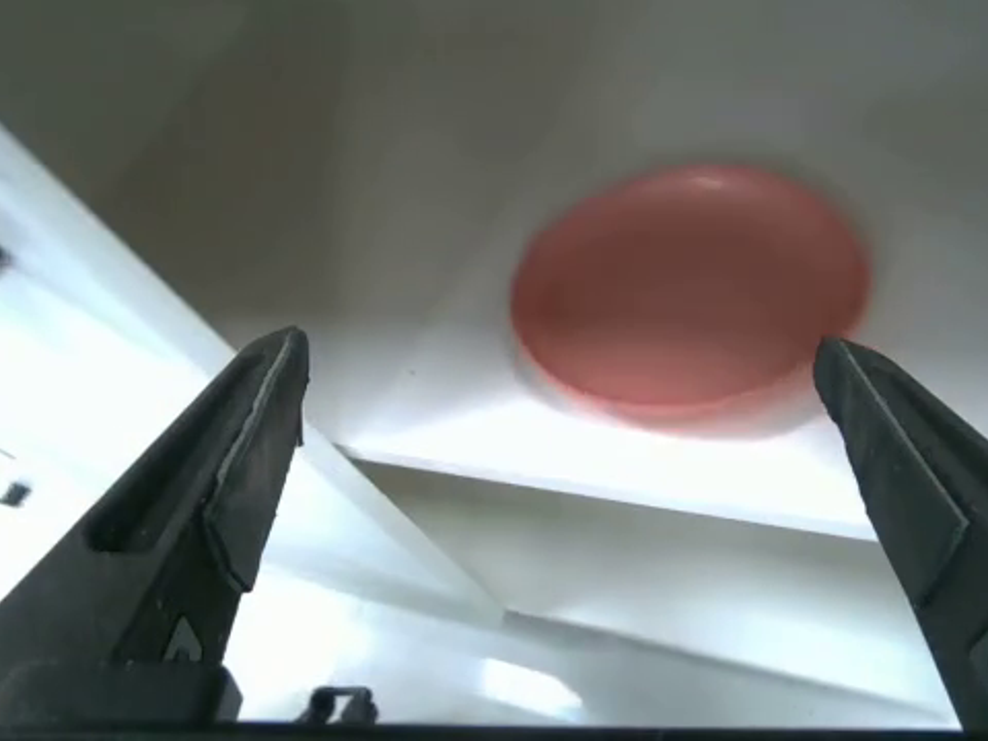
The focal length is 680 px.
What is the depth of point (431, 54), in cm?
62.6
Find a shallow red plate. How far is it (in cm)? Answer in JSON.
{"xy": [690, 280], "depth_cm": 37.2}
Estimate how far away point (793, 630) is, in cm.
51.6
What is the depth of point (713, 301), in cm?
36.3
